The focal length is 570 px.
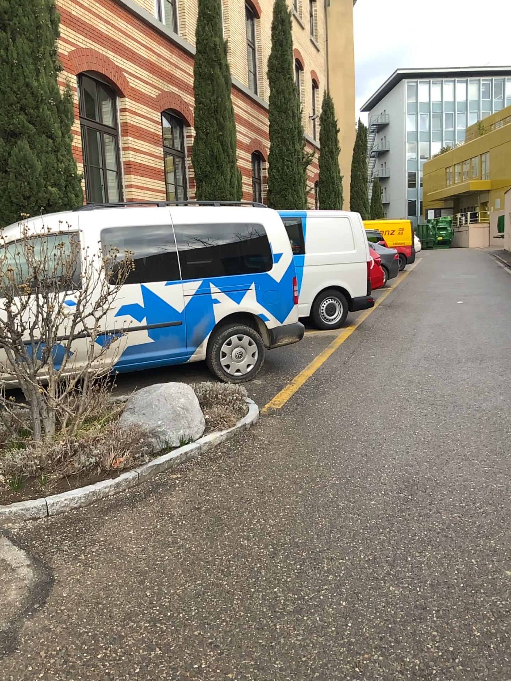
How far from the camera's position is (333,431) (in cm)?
433

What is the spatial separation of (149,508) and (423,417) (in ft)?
7.46

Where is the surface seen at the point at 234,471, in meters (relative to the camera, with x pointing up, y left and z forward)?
(-0.91, 0.13, 3.74)

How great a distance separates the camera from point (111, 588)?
8.28 ft

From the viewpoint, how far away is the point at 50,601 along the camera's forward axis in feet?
8.01

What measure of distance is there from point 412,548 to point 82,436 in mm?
2100

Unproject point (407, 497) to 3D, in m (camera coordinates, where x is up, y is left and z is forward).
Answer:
(-0.95, -0.89, 3.28)

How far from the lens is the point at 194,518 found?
3131 mm

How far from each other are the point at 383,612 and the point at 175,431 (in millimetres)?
2015

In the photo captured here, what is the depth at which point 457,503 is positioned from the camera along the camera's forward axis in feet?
10.4

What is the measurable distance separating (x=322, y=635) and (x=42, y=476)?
1979mm

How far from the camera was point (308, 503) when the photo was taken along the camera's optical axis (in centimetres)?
327

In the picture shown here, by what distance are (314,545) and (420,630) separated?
71 centimetres

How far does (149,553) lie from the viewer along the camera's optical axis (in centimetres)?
279

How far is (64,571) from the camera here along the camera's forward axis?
8.70 feet

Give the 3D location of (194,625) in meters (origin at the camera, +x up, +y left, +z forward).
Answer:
(-1.17, 0.24, 2.27)

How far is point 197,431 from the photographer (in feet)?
13.4
